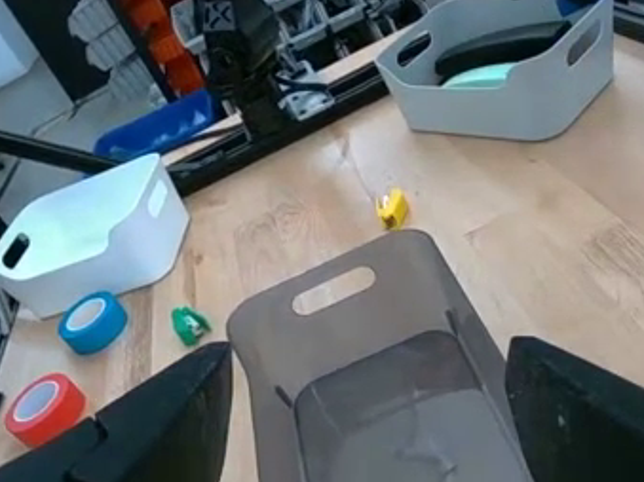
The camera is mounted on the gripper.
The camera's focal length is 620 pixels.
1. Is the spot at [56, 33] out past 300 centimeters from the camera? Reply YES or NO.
YES
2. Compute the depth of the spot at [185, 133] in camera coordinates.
248.4 centimeters
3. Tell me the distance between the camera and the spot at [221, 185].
74.3 centimeters
